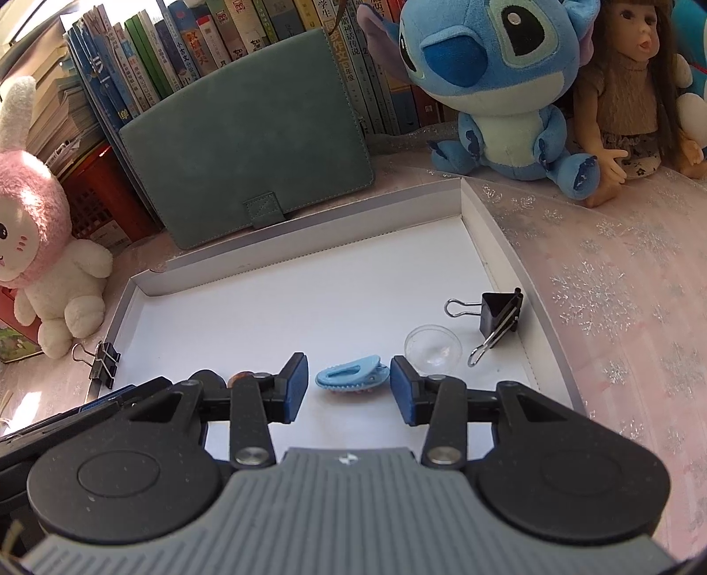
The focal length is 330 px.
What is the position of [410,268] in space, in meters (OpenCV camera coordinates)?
(0.041, -0.009, 0.218)

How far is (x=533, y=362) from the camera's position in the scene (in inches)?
5.88

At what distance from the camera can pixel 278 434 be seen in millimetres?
168

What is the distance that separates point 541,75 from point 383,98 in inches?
7.69

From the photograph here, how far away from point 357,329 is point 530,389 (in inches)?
5.00

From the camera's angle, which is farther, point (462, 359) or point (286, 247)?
point (286, 247)

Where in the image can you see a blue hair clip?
[352, 378]

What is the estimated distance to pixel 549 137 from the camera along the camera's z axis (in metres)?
0.198

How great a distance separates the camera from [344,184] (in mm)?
283

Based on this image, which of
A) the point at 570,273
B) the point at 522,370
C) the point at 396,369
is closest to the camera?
the point at 396,369

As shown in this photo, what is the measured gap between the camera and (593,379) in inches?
5.44

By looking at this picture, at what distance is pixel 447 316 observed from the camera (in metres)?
0.187

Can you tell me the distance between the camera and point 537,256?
0.198 m

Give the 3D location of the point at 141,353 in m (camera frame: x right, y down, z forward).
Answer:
(-0.176, 0.061, 0.234)

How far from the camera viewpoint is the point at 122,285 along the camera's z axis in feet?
1.023

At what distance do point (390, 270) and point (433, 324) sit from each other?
5.2 cm

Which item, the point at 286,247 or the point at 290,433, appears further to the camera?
the point at 286,247

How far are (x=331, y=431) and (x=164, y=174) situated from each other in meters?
0.267
